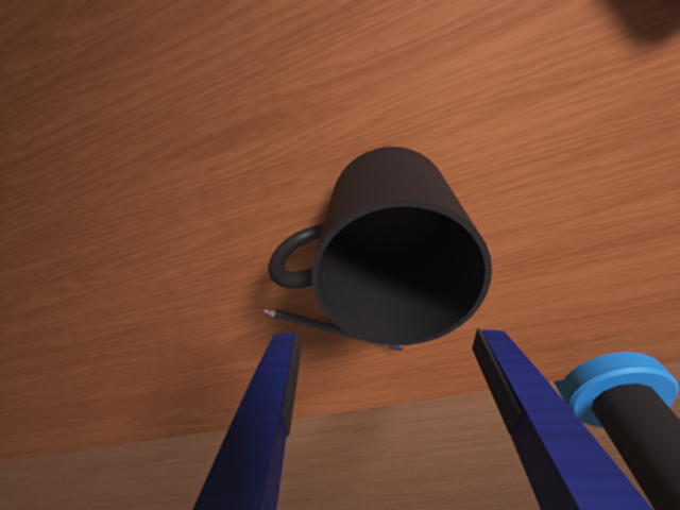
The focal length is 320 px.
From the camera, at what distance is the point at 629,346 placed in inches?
11.51

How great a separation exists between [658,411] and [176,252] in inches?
16.67

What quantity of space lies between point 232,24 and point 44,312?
0.339 m

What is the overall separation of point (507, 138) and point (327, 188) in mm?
124

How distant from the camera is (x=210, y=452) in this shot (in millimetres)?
1643

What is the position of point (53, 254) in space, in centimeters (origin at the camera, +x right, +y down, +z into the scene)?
(-25.8, 0.0, 28.9)

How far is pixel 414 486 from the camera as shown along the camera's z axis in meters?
1.661

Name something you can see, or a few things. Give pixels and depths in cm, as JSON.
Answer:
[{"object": "pen", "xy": [320, 325], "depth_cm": 29.9}, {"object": "mug", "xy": [392, 252], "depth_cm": 25.6}]

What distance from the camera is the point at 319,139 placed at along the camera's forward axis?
8.64 inches

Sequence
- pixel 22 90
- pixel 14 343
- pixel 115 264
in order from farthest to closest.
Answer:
pixel 14 343
pixel 115 264
pixel 22 90

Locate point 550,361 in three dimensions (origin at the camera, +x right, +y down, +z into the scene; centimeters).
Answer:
(20.3, 10.3, 31.0)

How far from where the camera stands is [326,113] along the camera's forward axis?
210mm

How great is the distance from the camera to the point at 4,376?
393 millimetres

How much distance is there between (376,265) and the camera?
0.242 m

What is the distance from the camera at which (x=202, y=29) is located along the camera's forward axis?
0.192 meters

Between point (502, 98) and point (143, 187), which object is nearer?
point (502, 98)

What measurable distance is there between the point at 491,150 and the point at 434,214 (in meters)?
0.055

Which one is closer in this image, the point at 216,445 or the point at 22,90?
the point at 22,90
